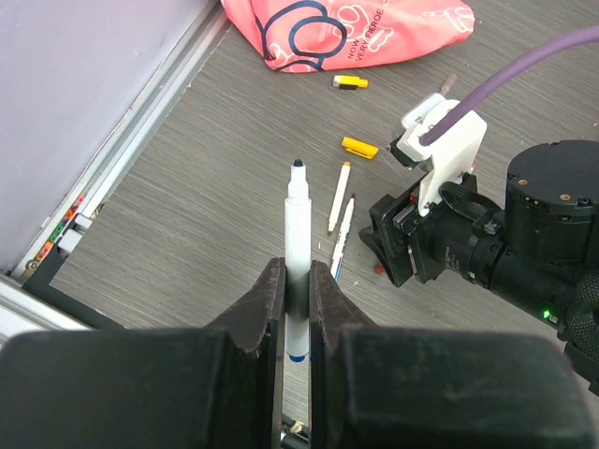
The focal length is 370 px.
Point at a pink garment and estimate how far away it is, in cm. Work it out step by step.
Location: (300, 36)
Endpoints: (244, 36), (468, 36)
Size in pixels = 468 − 244 = 224 px
True size ≈ 25.7 cm
Distance from the camera = focal length × true size ÷ size in pixels = 370 × 25.7 ÷ 224 = 42.5 cm
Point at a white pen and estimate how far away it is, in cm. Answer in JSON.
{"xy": [298, 203], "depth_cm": 12.1}
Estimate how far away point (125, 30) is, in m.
0.37
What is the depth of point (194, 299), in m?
0.38
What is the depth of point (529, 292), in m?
0.23
